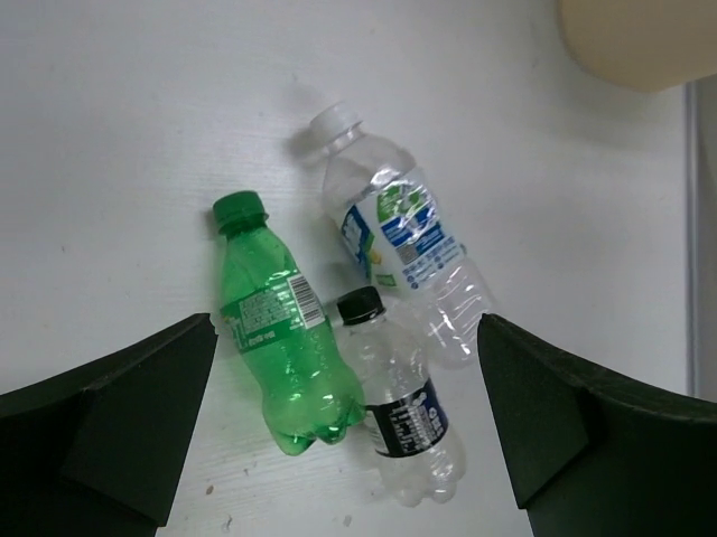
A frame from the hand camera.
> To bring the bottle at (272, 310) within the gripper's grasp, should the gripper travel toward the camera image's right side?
No
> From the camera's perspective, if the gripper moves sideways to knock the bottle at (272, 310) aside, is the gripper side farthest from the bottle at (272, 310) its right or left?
Right
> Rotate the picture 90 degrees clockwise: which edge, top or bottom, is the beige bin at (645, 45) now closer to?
Bottom
